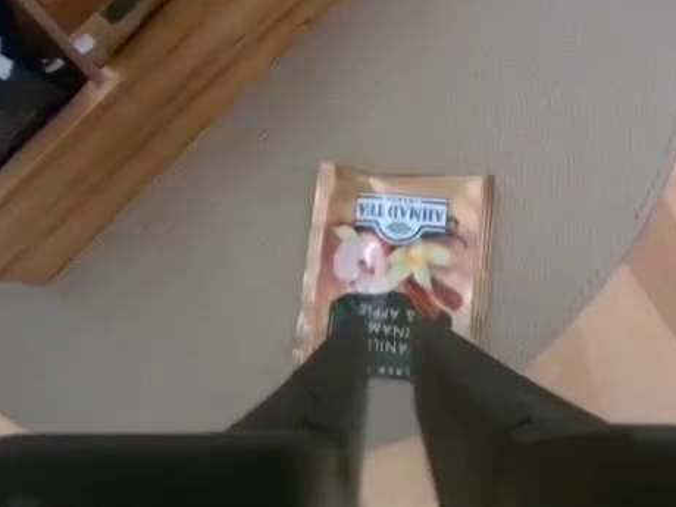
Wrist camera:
**Question:** Which sits closer to the camera, the surface at (x=349, y=416) or the surface at (x=371, y=388), in this frame?
**Answer:** surface at (x=349, y=416)

**Question:** what depth is the round grey mat at (x=572, y=119) at
In mm, please. Roughly is fine. Number only.
**Answer:** 171

**Question:** How far does the pale beige sachet at (x=393, y=266) lie from the point of view of this shot? In mm, please. Roughly is fine. Number only.
**Answer:** 169

**Question:** How far does the surface at (x=41, y=243) sit from the surface at (x=597, y=141)? In mm, please. Roughly is fine. Number only.
**Answer:** 207

